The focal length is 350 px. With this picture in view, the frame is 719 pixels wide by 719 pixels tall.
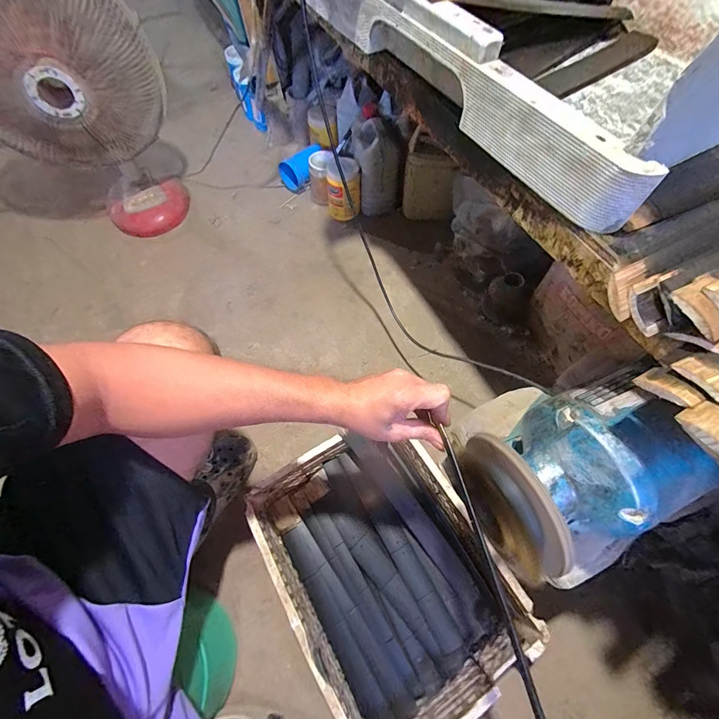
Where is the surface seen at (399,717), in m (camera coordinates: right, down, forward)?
(0.060, 0.531, 0.522)

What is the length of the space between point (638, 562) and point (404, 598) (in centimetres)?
40.2

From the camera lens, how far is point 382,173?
97.6cm

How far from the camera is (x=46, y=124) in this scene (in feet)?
2.444

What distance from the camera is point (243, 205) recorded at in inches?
43.53

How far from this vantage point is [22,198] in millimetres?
1070

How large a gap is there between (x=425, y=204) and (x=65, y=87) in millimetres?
837

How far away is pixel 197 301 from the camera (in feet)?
3.057

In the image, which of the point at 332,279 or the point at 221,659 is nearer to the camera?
the point at 221,659

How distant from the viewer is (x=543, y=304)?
2.520 feet

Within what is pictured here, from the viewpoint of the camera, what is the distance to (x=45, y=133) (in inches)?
30.46

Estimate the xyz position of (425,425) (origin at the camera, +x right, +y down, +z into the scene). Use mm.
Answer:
(72, 72, 380)

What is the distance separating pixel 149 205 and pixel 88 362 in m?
0.957

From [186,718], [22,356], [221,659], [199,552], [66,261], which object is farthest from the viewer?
[66,261]

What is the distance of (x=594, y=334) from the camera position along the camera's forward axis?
664 mm

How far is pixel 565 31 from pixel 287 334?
73.6cm

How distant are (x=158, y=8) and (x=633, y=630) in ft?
8.750

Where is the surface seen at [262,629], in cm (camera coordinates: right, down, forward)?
(-17.0, 47.6, 62.0)

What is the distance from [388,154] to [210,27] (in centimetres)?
136.7

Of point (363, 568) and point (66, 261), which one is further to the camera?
point (66, 261)

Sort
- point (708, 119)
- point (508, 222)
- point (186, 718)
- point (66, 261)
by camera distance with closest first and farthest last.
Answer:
point (708, 119) → point (186, 718) → point (508, 222) → point (66, 261)

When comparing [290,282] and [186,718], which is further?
[290,282]

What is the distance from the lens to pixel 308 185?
109.7cm
